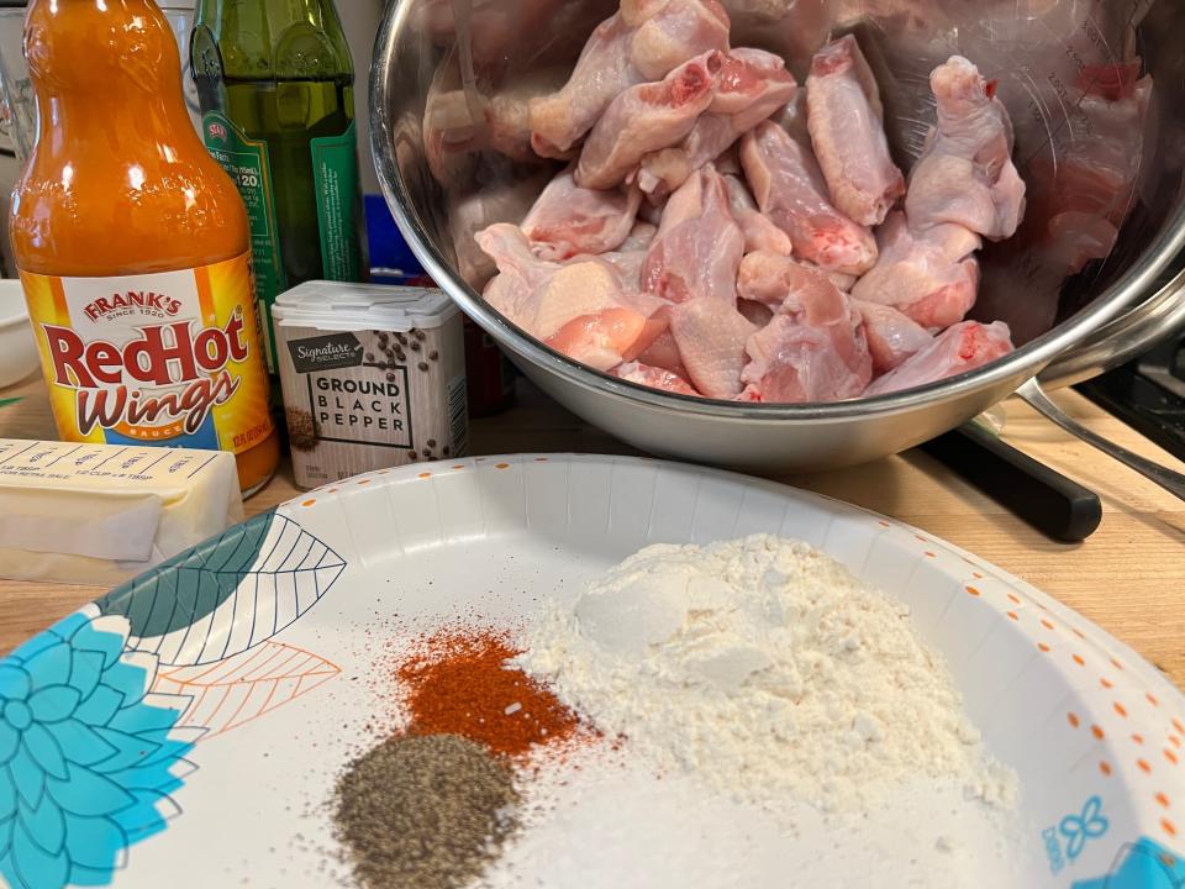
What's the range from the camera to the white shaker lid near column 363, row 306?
34.7 centimeters.
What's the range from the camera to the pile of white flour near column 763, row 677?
27.2 centimeters.
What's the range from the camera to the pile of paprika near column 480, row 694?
28.4 centimeters.
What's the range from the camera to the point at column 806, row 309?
35.1 centimeters.
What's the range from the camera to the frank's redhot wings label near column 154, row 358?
31.8 centimeters.
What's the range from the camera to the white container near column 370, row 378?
34.9 centimeters.
